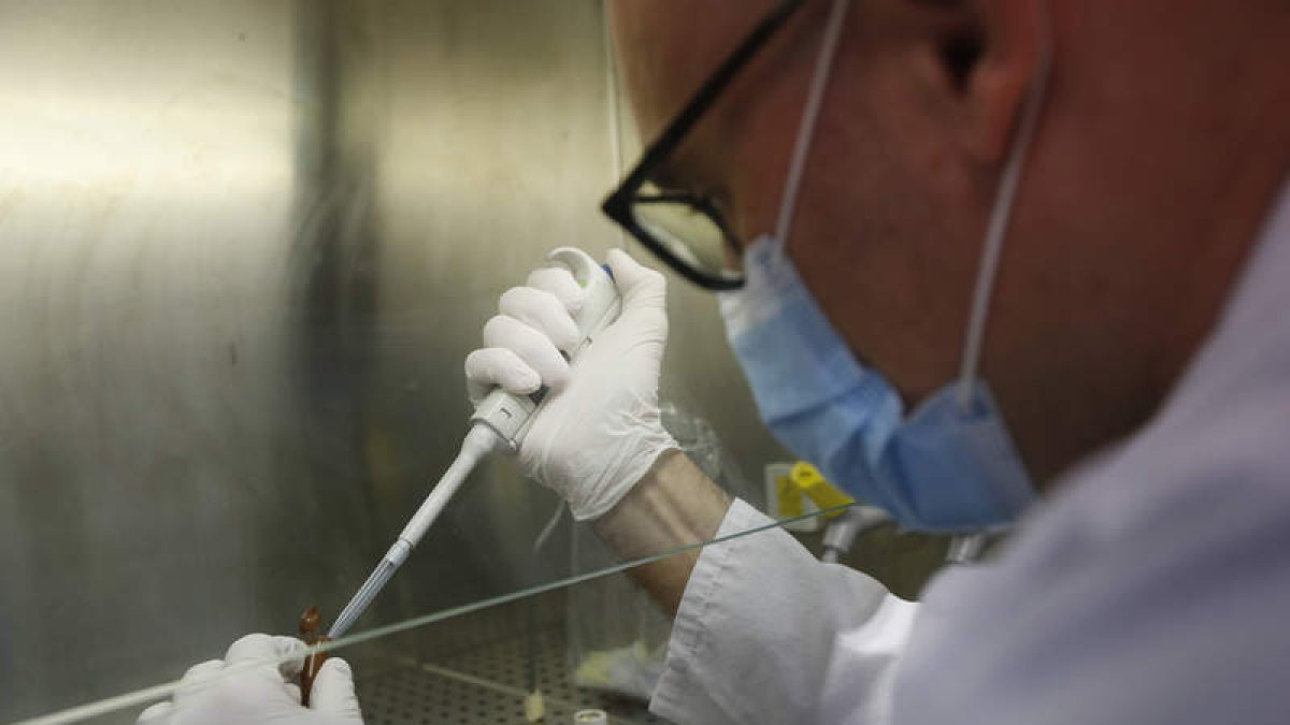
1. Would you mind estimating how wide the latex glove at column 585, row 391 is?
9.6 cm
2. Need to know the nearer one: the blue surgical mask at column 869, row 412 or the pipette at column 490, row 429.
The blue surgical mask
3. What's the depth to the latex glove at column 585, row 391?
88.7 cm
